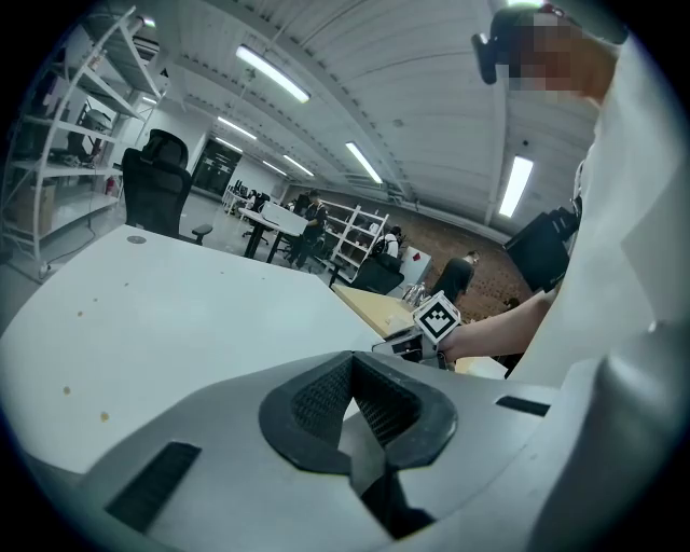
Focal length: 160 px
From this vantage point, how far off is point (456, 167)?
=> approx. 205.8cm
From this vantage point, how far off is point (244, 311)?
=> approx. 31.1cm
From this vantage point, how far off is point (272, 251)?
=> approx. 248.8cm
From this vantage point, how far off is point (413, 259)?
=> approx. 313.3cm
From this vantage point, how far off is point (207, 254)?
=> approx. 41.7cm
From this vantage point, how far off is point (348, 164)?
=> approx. 389.8cm
